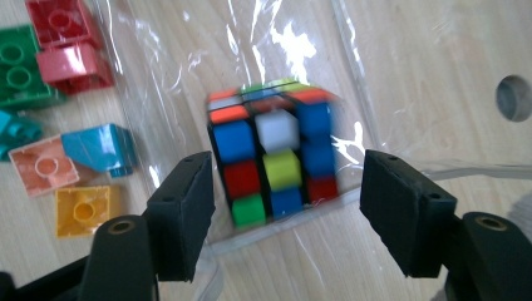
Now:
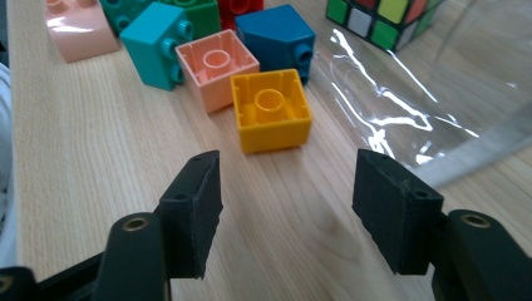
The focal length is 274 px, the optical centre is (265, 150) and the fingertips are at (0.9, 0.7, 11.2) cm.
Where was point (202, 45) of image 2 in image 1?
[34, 152]
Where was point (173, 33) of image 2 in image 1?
[4, 139]
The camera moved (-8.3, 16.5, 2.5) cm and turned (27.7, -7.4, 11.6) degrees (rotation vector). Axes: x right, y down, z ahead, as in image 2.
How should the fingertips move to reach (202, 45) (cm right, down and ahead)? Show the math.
Match in image 1: (34, 152)
Lens distortion: small
Corrected for the turn = (34, 152) rotated by (-27.7, 7.4, -11.6) degrees = (76, 338)
Disparity in y = 338 − 45 = 293 px
Pixels from centre = 338 − 150 = 188 px
Depth = (focal length × move down − pixels from centre × move ahead) / disparity = (274 × 16.5 − 188 × 2.5) / 293 = (4521 − 470) / 293 = 4051 / 293 = 13.8 cm
Right of the camera = (x − centre x) × depth / focal length = (202 − 265) × 13.8 / 274 = -3.2 cm
Down from the camera = (y − centre y) × depth / focal length = (45 − 150) × 13.8 / 274 = -5.3 cm
Offset = (right, down, depth) − fingertips = (-3.2, -5.3, 13.8) − (0.9, 0.7, 11.2) = (-4.1, -6.0, 2.6) cm
If I closed now, would that point be between the fingertips? no
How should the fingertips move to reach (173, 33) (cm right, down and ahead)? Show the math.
Match in image 1: (4, 139)
Lens distortion: small
Corrected for the turn = (4, 139) rotated by (-27.7, 7.4, -11.6) degrees = (50, 327)
Disparity in y = 327 − 33 = 294 px
Pixels from centre = 327 − 150 = 177 px
Depth = (focal length × move down − pixels from centre × move ahead) / disparity = (274 × 16.5 − 177 × 2.5) / 294 = (4521 − 442.5) / 294 = 4078.5 / 294 = 13.9 cm
Right of the camera = (x − centre x) × depth / focal length = (173 − 265) × 13.9 / 274 = -4.7 cm
Down from the camera = (y − centre y) × depth / focal length = (33 − 150) × 13.9 / 274 = -5.9 cm
Offset = (right, down, depth) − fingertips = (-4.7, -5.9, 13.9) − (0.9, 0.7, 11.2) = (-5.6, -6.6, 2.7) cm
If I closed now, would that point be between the fingertips? no
